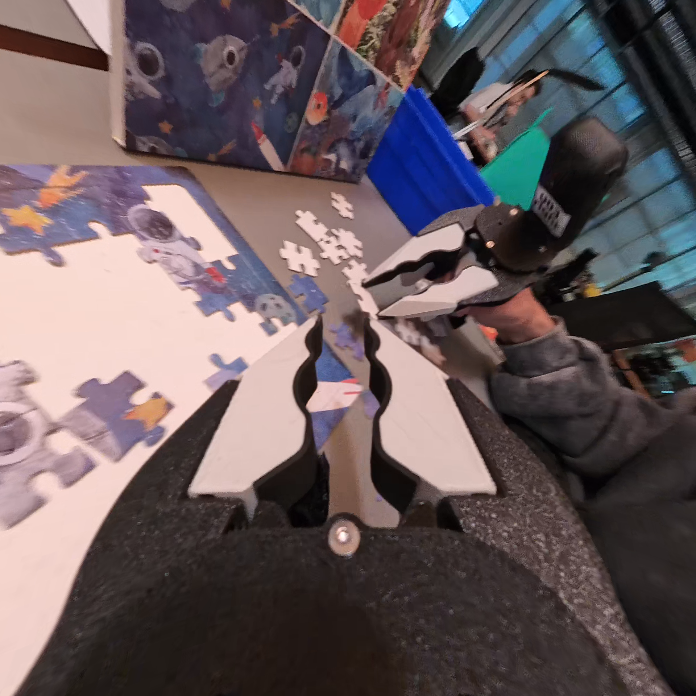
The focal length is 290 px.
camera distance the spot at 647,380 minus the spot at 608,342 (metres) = 1.671
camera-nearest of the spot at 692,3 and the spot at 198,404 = spot at 198,404
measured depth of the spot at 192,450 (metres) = 0.071
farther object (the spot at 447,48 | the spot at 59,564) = spot at 447,48
